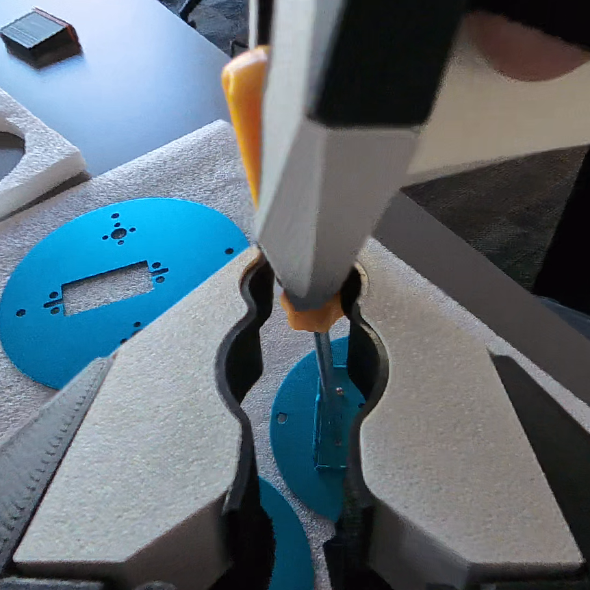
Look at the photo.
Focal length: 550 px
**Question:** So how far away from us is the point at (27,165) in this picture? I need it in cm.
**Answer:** Estimated at 32.0 centimetres.

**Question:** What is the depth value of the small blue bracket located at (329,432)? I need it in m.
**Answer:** The depth is 0.201 metres.

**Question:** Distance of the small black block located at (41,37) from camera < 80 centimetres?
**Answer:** yes

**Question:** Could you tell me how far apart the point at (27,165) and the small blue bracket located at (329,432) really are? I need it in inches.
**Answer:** ~9.4 inches

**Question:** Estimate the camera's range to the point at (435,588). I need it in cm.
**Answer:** Estimated at 6.0 centimetres.

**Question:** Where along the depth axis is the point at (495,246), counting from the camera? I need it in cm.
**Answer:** About 121.5 centimetres from the camera.

